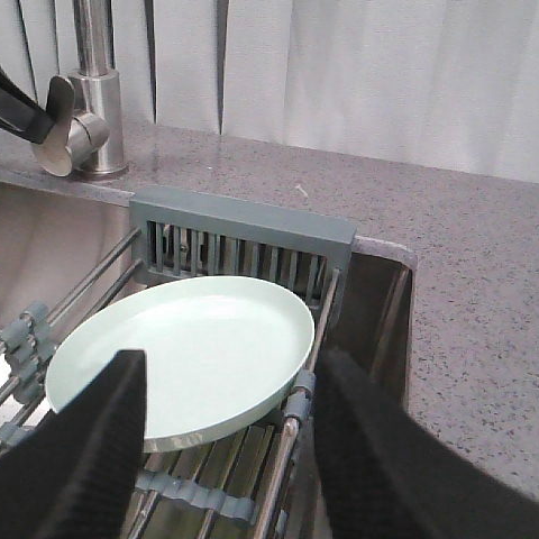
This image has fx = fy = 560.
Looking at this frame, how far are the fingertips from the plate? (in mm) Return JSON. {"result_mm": 285}
